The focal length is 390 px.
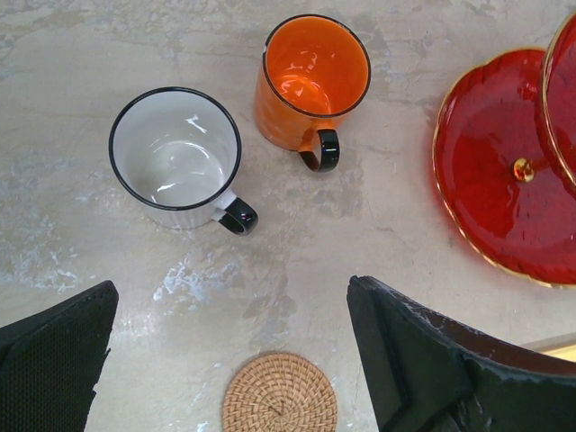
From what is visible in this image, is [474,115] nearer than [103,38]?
No

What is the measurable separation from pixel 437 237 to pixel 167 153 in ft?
0.896

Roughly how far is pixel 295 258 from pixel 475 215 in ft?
0.603

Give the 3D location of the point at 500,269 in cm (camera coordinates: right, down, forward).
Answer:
(20.0, 5.1, 37.9)

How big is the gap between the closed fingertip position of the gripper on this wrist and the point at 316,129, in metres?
0.192

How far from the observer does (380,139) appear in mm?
401

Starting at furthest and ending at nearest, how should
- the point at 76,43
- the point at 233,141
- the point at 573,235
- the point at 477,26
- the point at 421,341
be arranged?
the point at 477,26, the point at 573,235, the point at 76,43, the point at 233,141, the point at 421,341

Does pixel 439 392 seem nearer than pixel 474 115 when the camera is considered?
Yes

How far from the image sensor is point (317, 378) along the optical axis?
33.8 cm

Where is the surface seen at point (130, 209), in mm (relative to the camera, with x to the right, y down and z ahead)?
(-141, -6, 335)

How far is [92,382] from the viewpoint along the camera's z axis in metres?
0.117

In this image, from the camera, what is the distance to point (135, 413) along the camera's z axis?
11.98 inches

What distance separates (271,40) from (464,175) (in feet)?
0.755

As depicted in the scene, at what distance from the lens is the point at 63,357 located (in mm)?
99

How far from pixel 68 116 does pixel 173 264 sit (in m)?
0.166

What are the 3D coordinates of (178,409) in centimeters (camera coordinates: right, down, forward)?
(-9.1, 16.1, 31.2)

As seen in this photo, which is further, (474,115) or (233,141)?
(474,115)

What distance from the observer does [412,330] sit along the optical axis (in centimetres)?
9.5

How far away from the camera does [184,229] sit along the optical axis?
0.337 metres

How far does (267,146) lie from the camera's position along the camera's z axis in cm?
37.4

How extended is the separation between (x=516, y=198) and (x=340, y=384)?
0.836ft

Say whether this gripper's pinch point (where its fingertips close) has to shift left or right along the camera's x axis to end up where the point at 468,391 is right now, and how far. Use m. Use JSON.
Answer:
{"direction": "right", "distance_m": 0.052}

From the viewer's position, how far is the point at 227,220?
0.316 metres

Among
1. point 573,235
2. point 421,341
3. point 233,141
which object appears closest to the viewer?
point 421,341

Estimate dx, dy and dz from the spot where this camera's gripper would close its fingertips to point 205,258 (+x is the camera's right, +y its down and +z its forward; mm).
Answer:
(-55, 12, 194)

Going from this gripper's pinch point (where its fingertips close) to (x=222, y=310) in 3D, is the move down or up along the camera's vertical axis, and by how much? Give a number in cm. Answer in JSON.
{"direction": "down", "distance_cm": 5.6}

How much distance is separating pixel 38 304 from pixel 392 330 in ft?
1.018
